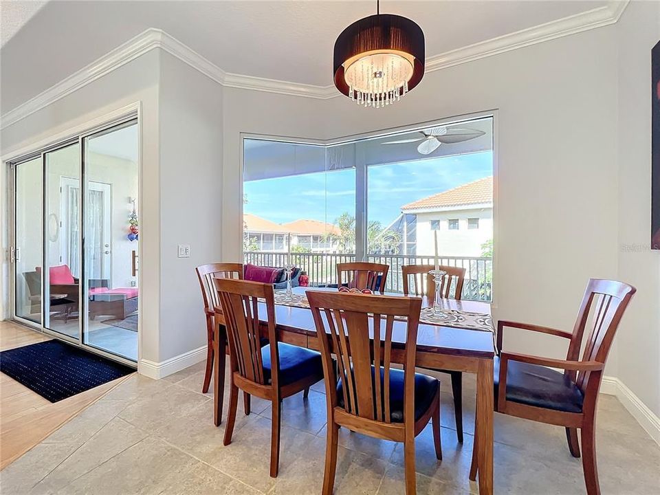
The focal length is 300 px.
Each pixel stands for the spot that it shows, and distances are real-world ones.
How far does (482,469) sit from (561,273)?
2.03 m

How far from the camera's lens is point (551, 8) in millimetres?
2416

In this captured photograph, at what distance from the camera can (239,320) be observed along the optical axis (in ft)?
5.46

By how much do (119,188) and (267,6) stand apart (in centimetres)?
241

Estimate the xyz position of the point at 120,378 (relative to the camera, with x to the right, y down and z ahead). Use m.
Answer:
(-1.88, 1.18, 2.74)

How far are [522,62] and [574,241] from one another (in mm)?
1667

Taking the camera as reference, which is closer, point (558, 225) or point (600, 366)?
point (600, 366)

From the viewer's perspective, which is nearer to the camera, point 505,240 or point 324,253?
point 505,240

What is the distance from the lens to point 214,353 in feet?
7.78

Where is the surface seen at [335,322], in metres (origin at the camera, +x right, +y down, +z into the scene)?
(0.03, 0.34, 1.37)

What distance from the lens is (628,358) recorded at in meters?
2.29

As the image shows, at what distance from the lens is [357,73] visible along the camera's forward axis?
182 cm

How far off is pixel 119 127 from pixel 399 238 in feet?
12.3

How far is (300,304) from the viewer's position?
2.17 m

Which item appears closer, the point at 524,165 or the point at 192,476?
the point at 192,476

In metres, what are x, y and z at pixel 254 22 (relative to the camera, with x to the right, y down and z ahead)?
(-0.64, -1.91, 2.59)

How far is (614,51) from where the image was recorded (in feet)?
7.98

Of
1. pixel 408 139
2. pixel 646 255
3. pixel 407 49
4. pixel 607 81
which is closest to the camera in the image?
pixel 407 49

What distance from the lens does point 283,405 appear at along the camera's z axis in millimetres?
2322

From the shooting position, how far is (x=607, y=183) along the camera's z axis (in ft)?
8.08

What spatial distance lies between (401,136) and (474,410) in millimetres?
2983

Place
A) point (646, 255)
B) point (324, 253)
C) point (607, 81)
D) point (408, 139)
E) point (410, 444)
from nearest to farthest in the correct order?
point (410, 444), point (646, 255), point (607, 81), point (408, 139), point (324, 253)

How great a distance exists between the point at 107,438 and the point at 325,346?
1.63 metres
